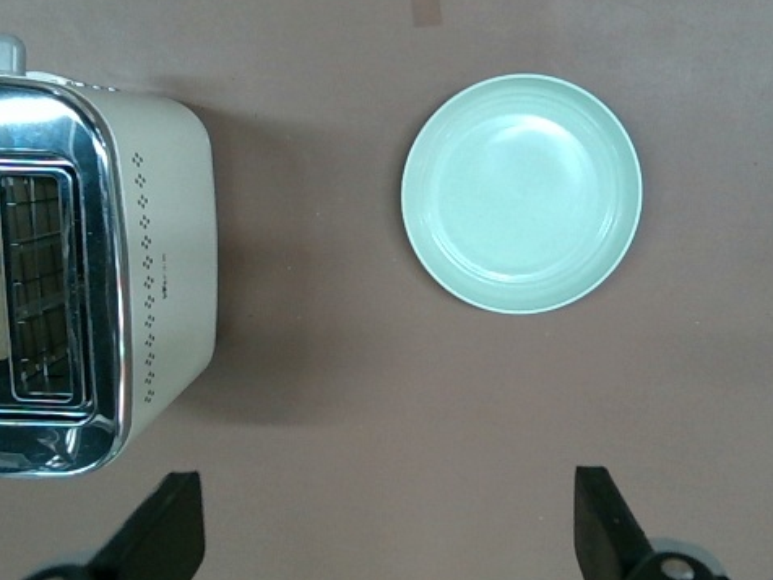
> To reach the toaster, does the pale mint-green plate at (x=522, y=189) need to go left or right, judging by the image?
Left.
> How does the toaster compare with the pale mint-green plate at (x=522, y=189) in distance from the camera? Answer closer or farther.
Closer.
